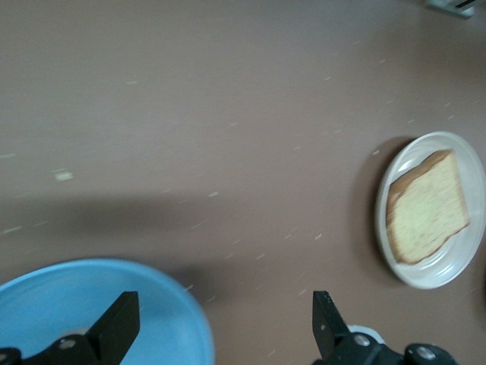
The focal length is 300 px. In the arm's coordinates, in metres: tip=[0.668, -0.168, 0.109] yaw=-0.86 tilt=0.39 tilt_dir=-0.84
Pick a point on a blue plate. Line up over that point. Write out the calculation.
Blue plate: pixel (58, 299)
Spot straight below the gripper: (186, 243)
Error right in the picture ~ -0.103 m
Error up in the picture ~ -0.030 m
Picture right, in the arm's axes = (cos(yaw), sin(yaw)) = (cos(-0.86), sin(-0.86)) = (0.652, -0.758)
Picture up, in the arm's axes = (-sin(yaw), cos(yaw)) = (0.758, 0.652)
Move = error right * picture right + error up * picture up = -0.103 * (0.652, -0.758) + (-0.030) * (0.758, 0.652) = (-0.090, 0.059) m
Goal = tip + move = (0.668, -0.168) + (-0.090, 0.059) = (0.578, -0.109) m
Distance to move = sqrt((-0.090)**2 + 0.059**2) = 0.108 m
Lined up to begin with (within 0.02 m)? 0.108 >= 0.02, so no
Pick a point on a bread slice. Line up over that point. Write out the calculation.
Bread slice: pixel (426, 204)
Spot straight below the gripper: (186, 243)
Error right in the picture ~ 0.310 m
Error up in the picture ~ 0.015 m
Picture right, in the arm's axes = (cos(yaw), sin(yaw)) = (cos(-0.86), sin(-0.86)) = (0.652, -0.758)
Picture up, in the arm's axes = (-sin(yaw), cos(yaw)) = (0.758, 0.652)
Move = error right * picture right + error up * picture up = 0.310 * (0.652, -0.758) + 0.015 * (0.758, 0.652) = (0.213, -0.225) m
Goal = tip + move = (0.668, -0.168) + (0.213, -0.225) = (0.881, -0.393) m
Distance to move = sqrt(0.213**2 + (-0.225)**2) = 0.310 m
Lined up to begin with (within 0.02 m)? 0.310 >= 0.02, so no
